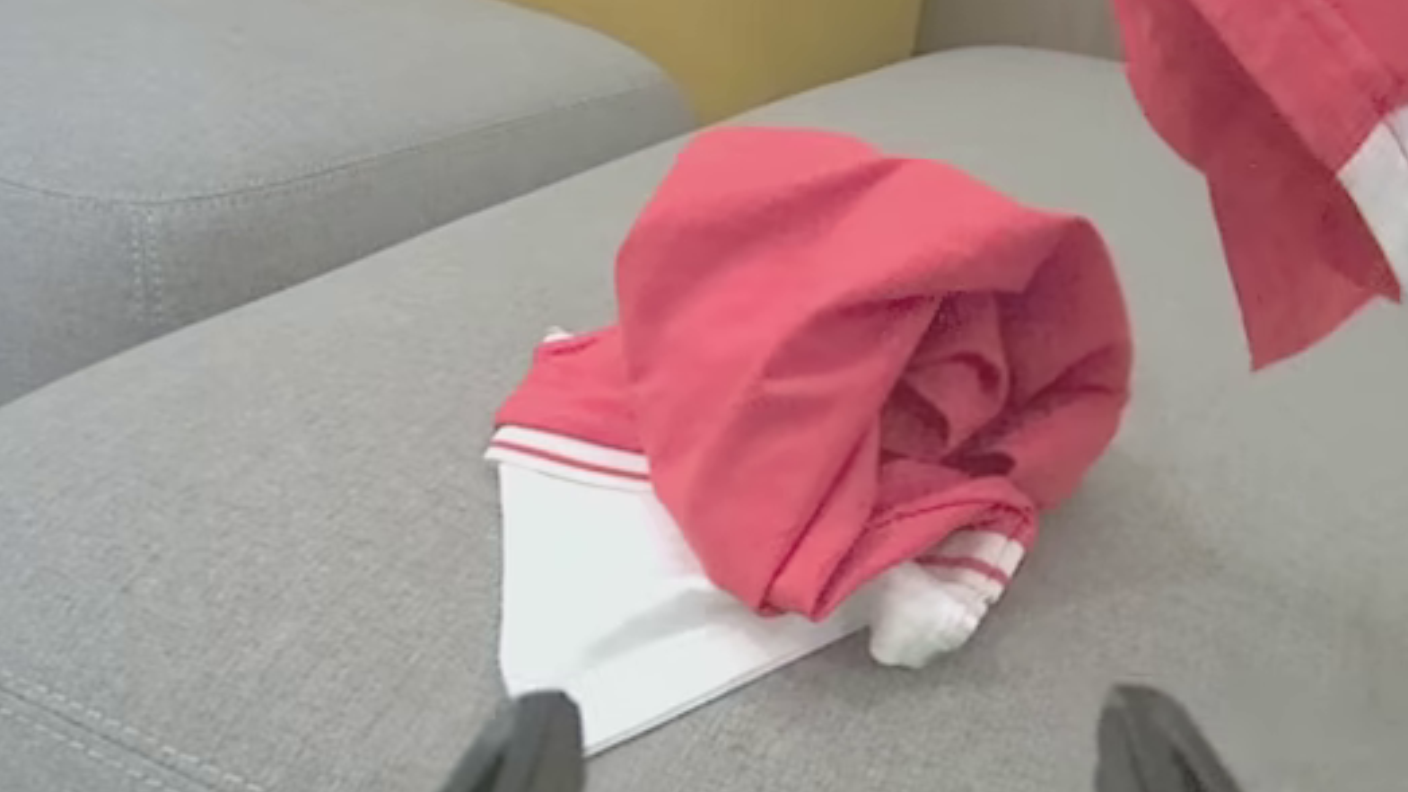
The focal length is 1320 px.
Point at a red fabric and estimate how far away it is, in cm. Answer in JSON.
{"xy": [852, 373], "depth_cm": 33.4}
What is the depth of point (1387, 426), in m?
0.54
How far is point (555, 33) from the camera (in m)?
0.99
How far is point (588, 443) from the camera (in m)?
0.41
